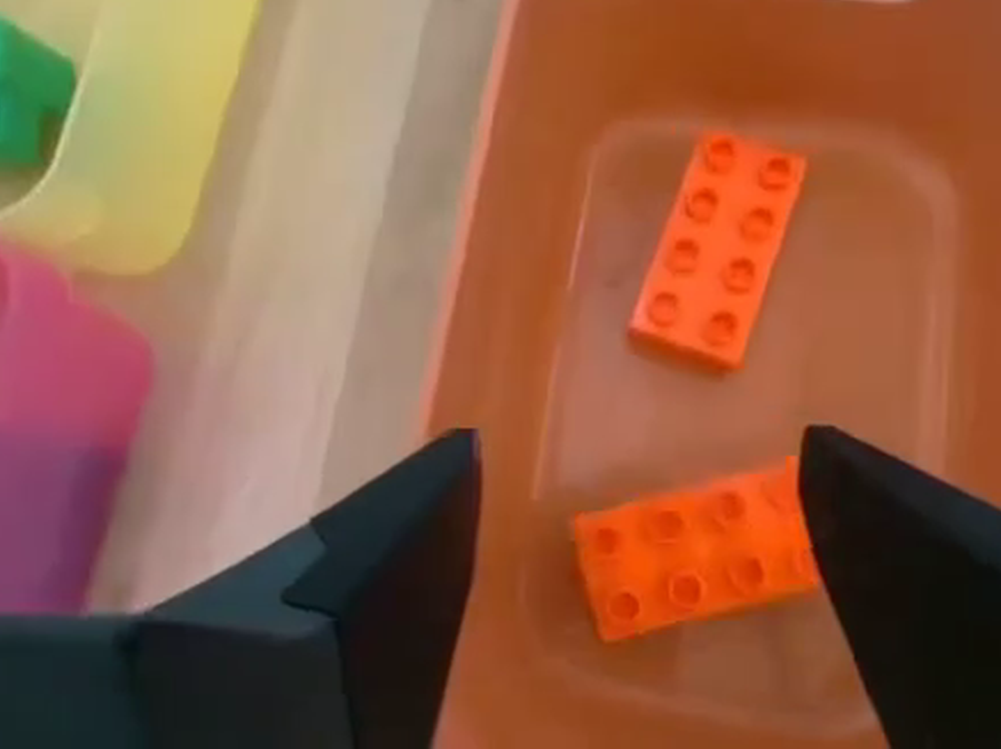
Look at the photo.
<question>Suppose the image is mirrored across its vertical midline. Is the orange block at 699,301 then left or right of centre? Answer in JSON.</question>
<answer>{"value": "left"}</answer>
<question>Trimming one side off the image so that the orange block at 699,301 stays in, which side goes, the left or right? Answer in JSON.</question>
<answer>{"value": "left"}</answer>
